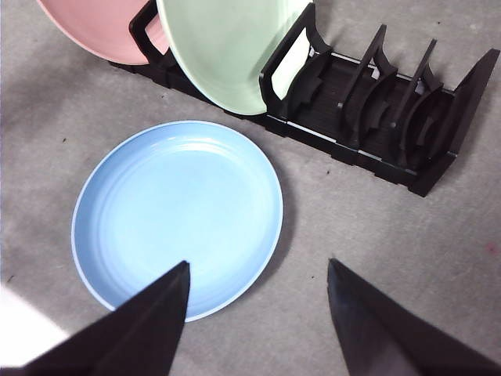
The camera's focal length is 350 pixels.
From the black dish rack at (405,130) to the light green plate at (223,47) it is 0.192 meters.
